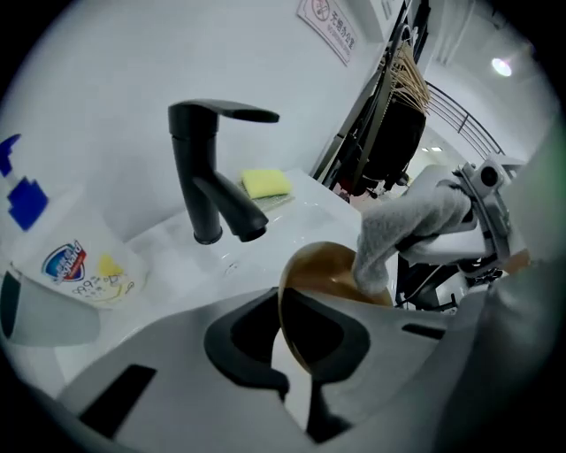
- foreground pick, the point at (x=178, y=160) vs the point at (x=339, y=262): The point at (x=178, y=160).
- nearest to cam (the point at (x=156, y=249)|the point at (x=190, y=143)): The point at (x=190, y=143).
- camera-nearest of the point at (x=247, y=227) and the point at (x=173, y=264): The point at (x=247, y=227).
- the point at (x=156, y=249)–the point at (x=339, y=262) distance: 24 cm.
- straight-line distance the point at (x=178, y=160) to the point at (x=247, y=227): 9 cm.
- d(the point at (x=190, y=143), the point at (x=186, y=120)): 2 cm.
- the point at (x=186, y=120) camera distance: 7 cm.
